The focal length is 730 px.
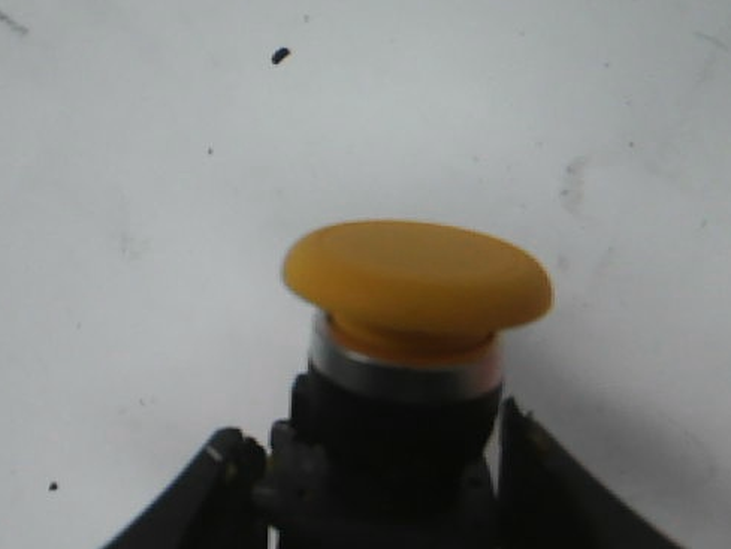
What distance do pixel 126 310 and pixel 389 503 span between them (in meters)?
0.147

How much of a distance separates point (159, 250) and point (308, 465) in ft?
0.450

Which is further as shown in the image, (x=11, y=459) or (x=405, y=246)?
(x=11, y=459)

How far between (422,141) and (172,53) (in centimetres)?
7.9

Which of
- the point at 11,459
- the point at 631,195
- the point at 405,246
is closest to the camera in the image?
the point at 405,246

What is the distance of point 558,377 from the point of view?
21.3 cm

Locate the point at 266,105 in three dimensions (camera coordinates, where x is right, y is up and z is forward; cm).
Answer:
(-2.9, 5.0, 21.9)

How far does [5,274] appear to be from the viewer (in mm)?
228

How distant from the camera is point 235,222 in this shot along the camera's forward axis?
0.220 m

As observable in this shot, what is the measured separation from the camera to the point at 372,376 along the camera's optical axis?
0.318 feet

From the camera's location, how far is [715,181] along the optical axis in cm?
20.7

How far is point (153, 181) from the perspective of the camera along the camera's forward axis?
22.2cm

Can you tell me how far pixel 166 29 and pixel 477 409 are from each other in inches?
6.60

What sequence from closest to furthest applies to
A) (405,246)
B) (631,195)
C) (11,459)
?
(405,246), (631,195), (11,459)

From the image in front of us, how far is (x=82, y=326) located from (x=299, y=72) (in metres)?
0.101

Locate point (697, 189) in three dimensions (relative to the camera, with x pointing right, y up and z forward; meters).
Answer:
(0.093, 0.024, 0.208)

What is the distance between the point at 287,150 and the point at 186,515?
0.150 metres

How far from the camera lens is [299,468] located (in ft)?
0.325

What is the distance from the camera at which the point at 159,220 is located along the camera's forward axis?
0.222 meters

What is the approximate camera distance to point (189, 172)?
221 mm

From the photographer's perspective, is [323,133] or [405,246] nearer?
[405,246]

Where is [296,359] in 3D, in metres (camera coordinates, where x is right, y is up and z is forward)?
(-0.021, -0.026, 0.220)
